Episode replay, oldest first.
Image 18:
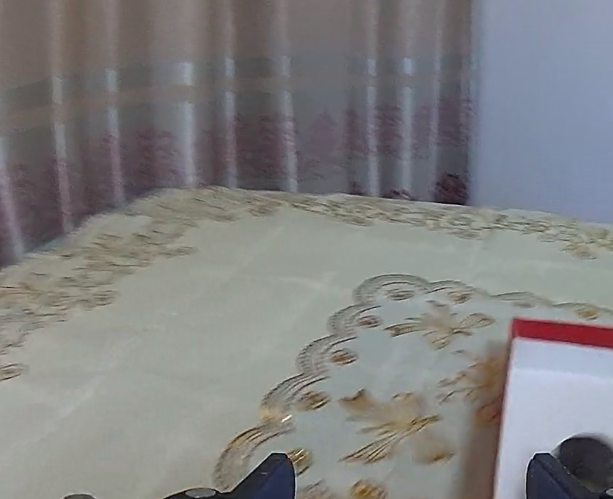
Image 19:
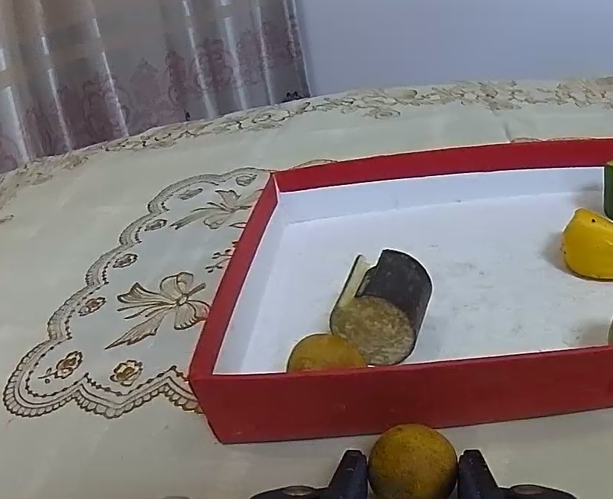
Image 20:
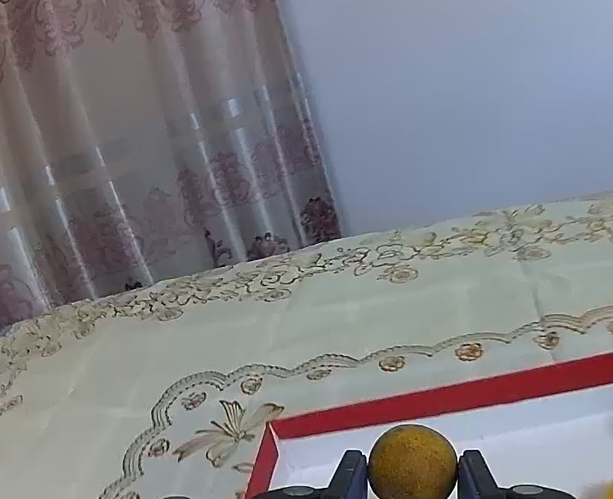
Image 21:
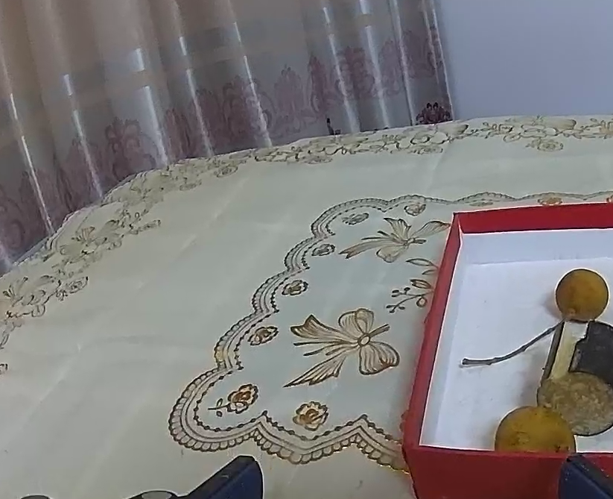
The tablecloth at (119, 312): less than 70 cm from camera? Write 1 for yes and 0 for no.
1
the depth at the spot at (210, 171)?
around 68.2 cm
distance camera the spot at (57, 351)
around 38.3 cm
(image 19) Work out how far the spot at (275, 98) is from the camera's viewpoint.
around 139.5 cm
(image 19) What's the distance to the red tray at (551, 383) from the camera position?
around 16.3 cm
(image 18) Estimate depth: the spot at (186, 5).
around 85.6 cm
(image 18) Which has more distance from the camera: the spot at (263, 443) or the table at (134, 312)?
the table at (134, 312)
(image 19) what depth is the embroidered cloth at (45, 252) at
around 41.5 cm
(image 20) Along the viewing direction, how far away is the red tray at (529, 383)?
around 26.3 cm
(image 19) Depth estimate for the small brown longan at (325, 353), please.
around 19.1 cm
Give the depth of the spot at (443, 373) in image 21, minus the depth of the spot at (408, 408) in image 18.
-6.5 cm
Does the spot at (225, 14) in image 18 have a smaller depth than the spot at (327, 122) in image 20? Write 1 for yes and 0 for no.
1
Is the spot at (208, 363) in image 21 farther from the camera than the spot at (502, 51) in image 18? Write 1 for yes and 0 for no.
0
